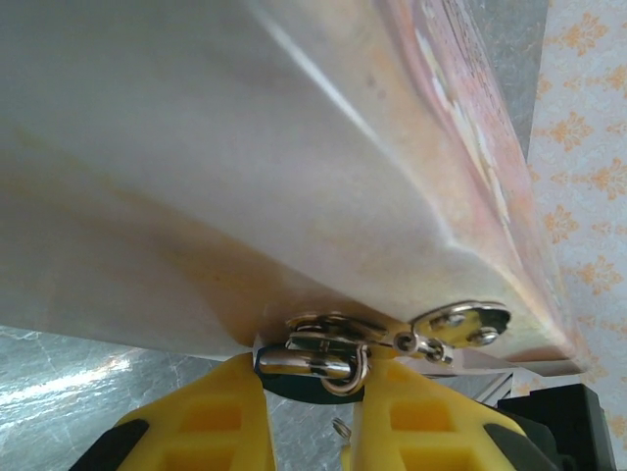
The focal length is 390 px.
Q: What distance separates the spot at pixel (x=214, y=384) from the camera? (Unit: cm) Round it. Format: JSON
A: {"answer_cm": 8}
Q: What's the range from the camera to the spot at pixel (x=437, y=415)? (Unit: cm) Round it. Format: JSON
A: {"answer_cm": 7}
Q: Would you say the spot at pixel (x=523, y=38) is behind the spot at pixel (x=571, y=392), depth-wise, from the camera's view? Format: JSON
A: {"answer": true}
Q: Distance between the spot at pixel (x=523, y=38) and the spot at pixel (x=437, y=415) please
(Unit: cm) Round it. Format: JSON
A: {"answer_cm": 55}
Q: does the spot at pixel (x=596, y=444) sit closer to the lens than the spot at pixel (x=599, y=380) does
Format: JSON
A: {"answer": true}
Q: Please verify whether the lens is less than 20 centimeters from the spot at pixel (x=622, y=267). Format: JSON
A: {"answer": false}
